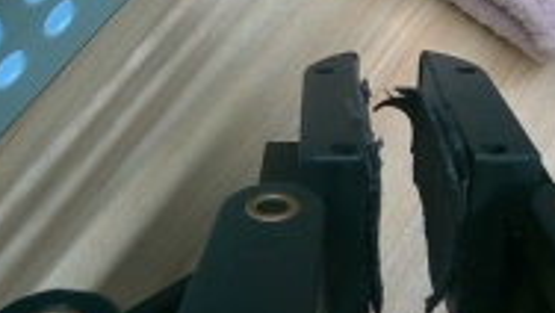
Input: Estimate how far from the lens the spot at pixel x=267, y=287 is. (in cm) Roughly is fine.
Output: ~6 centimeters
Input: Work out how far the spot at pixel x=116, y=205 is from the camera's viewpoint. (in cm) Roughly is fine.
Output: ~15 centimeters
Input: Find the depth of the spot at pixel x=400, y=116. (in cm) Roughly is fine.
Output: ~16 centimeters
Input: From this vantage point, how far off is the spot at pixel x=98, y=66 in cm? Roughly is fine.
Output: ~16 centimeters
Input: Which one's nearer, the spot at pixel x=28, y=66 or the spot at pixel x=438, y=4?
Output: The spot at pixel x=28, y=66
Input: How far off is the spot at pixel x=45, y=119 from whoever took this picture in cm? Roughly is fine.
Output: ~16 centimeters
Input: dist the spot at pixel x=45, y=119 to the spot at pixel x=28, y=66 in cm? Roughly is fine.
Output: ~2 centimeters
